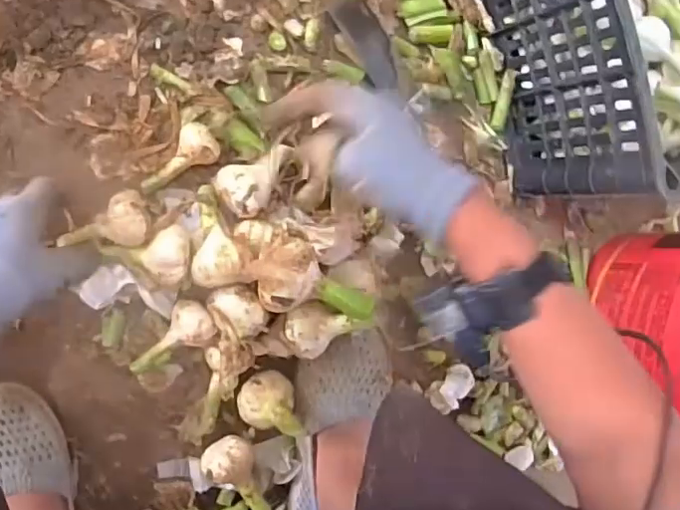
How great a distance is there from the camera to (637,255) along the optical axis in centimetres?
67.8

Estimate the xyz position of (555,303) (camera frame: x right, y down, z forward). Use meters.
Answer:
(0.143, 0.031, 0.385)

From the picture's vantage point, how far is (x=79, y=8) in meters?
0.504

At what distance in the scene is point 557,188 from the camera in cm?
62.2

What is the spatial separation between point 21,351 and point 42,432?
0.084 meters

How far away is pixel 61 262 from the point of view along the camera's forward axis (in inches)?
13.82

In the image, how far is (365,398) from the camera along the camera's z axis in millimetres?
593

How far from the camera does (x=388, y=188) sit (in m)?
0.412

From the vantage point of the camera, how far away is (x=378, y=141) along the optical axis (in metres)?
0.415

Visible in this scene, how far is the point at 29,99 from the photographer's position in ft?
1.628

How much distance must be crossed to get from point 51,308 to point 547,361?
0.421m

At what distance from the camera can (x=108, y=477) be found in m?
0.542

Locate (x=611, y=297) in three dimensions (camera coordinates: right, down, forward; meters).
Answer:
(0.327, 0.048, 0.678)

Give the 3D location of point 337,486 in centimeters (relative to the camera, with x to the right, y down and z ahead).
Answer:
(0.6, 21.6, 55.5)
